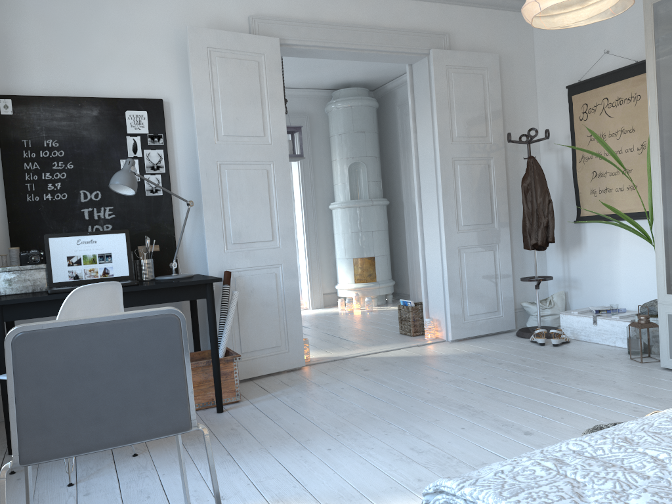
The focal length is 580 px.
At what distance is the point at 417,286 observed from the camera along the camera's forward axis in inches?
288

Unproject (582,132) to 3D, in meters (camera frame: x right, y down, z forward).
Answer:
(1.99, -1.05, 4.70)

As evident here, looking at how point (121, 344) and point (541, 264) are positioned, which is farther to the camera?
point (541, 264)

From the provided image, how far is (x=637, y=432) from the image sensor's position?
945 mm

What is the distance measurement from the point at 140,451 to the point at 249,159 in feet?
6.63

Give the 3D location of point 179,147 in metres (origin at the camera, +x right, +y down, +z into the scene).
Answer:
(-1.04, -0.77, 3.87)

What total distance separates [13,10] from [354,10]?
2298mm

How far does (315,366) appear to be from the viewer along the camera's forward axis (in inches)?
167

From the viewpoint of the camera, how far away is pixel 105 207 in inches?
143

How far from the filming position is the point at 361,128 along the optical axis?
718 cm

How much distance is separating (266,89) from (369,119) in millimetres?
3395

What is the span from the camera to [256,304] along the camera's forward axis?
398 centimetres

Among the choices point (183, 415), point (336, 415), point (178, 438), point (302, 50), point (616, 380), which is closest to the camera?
point (183, 415)

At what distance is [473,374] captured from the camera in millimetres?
3687

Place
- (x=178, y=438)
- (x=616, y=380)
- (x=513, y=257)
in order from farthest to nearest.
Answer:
(x=513, y=257) → (x=616, y=380) → (x=178, y=438)

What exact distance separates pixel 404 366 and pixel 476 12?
9.90 feet

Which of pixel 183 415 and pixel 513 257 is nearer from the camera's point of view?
pixel 183 415

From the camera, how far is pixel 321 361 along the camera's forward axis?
434 centimetres

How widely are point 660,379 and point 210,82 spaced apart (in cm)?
325

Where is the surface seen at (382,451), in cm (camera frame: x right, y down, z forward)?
(20, 82, 251)

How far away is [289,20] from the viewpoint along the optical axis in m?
4.14

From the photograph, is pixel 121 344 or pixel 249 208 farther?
pixel 249 208

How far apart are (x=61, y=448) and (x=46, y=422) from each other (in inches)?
3.4
